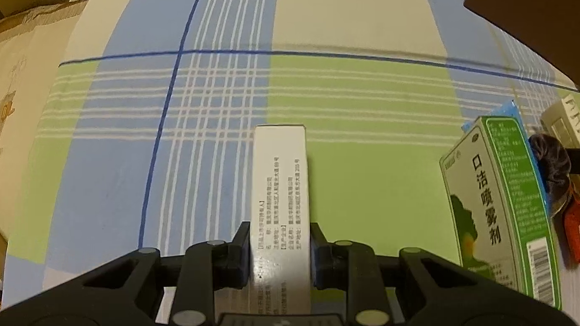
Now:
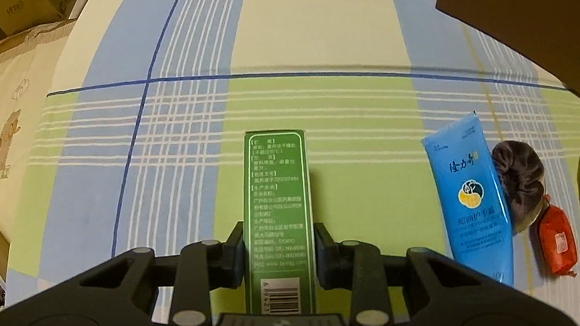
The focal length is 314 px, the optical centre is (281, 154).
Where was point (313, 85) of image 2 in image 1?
[358, 67]
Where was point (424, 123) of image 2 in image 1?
[461, 111]
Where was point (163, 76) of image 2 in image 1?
[198, 48]
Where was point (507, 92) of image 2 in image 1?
[530, 89]
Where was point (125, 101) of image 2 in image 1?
[153, 72]
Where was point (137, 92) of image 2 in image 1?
[168, 63]
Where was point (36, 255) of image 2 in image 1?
[43, 239]
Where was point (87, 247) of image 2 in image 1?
[108, 229]
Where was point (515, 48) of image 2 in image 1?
[534, 50]
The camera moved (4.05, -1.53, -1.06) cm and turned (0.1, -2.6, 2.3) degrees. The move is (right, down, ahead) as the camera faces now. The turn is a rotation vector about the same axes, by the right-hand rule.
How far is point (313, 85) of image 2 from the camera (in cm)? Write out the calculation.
Same point in image 1: (358, 67)
Lens distortion: small
With the camera's turn undone = (358, 67) rotated by (-0.1, 2.6, -2.3) degrees = (370, 63)
Parallax in x = 370 − 313 = 57 px
Pixels from centre = 370 − 281 = 89 px
Depth = (focal length × move right − pixels from centre × move ahead) / parallax = (314 × 4.05 − 89 × (-1.06)) / 57 = (1271.7 − (-94.34)) / 57 = 1366.04 / 57 = 24.0 cm
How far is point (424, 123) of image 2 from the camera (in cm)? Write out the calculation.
Same point in image 1: (461, 111)
Lens distortion: too large to triangulate
Depth by eye ≈ 21.3 cm
